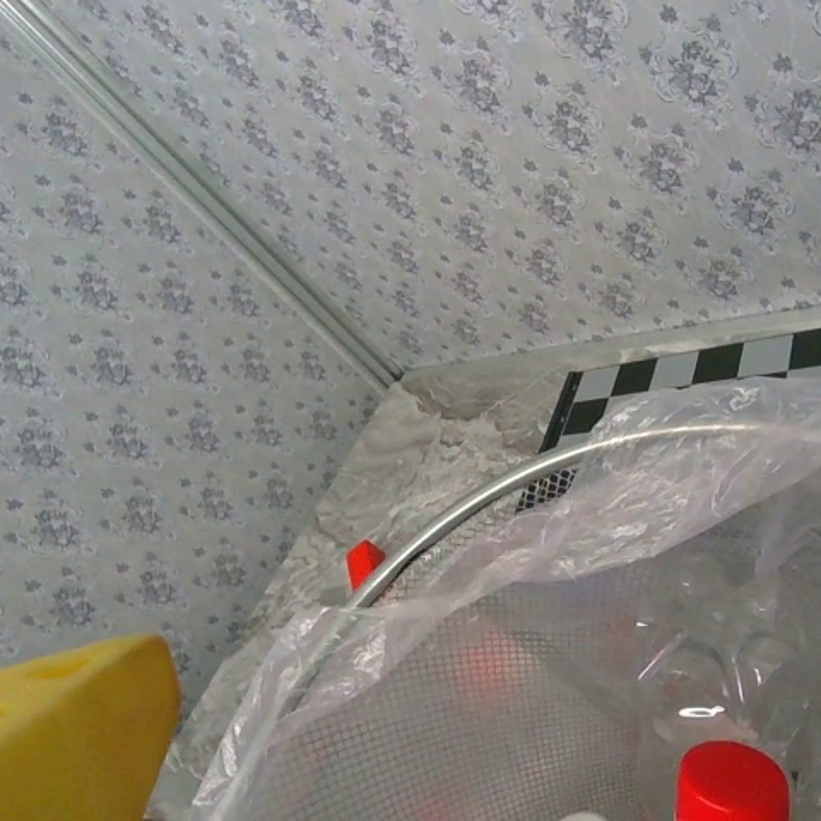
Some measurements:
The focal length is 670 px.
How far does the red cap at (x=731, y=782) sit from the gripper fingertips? 0.129 metres
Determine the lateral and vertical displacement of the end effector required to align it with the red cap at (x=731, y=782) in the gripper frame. 0.063 metres right; 0.099 metres down
